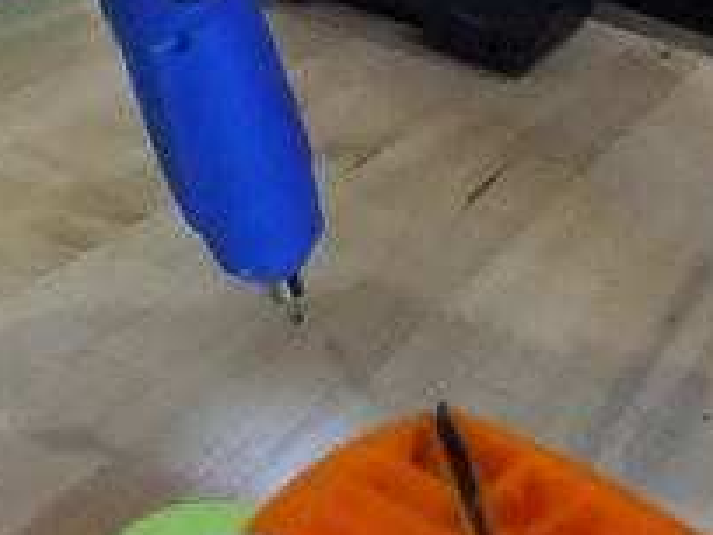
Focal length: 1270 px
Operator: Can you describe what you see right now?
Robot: I see a blue object with a narrow metal tip above a light wooden surface, with a ribbed orange piece and a bit of light green at the bottom edge and something black at the top.
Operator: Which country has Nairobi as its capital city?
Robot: Nairobi is the capital of Kenya.
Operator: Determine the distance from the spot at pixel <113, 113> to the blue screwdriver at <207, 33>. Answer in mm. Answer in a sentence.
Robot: A string stretched from the spot at pixel <113, 113> to the blue screwdriver at <207, 33> would measure 339 millimeters.
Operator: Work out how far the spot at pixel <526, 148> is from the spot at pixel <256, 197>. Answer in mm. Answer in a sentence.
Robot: The vector from the spot at pixel <526, 148> to the spot at pixel <256, 197> has a length of 391 millimeters.
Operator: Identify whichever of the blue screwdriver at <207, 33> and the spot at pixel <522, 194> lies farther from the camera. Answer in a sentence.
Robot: In terms of distance to the camera, between the blue screwdriver at <207, 33> and the spot at pixel <522, 194> the larger belongs to the spot at pixel <522, 194>.
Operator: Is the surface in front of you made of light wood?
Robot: Yes, it is.
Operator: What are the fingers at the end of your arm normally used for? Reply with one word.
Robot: Gripping
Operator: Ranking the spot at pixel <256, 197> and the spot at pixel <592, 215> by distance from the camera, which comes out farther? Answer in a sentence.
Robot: Of the spot at pixel <256, 197> and the spot at pixel <592, 215>, the one sitting further away is the spot at pixel <592, 215>.
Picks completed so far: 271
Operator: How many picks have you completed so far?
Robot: I have completed 271 picks so far.
